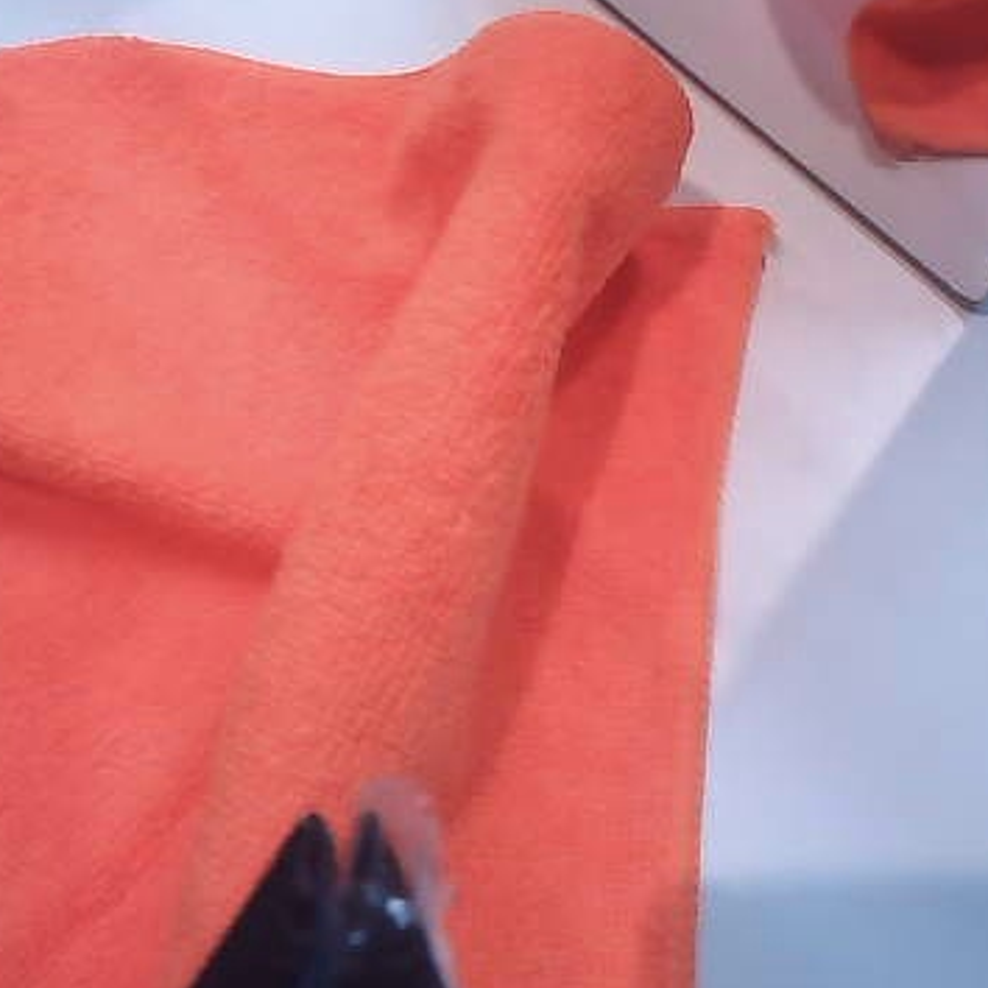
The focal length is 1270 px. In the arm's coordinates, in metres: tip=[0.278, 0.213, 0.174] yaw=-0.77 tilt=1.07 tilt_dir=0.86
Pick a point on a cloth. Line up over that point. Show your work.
Cloth: at (191, 445)
Going straight down, the gripper lands at: (502, 966)
Error right in the image: about -0.061 m
Error up in the image: about 0.090 m
Image right, in the arm's axes = (cos(yaw), sin(yaw)) = (cos(-0.77), sin(-0.77)) = (0.718, -0.696)
Image up, in the arm's axes = (-sin(yaw), cos(yaw)) = (0.696, 0.718)
Move = error right * image right + error up * image up = -0.061 * (0.718, -0.696) + 0.090 * (0.696, 0.718) = (0.019, 0.107) m
Target = tip + move = (0.278, 0.213) + (0.019, 0.107) = (0.297, 0.320) m
Length of the move = sqrt(0.019^2 + 0.107^2) = 0.109 m
Lined up before the move (within 0.02 m)? 0.109 >= 0.02, so no
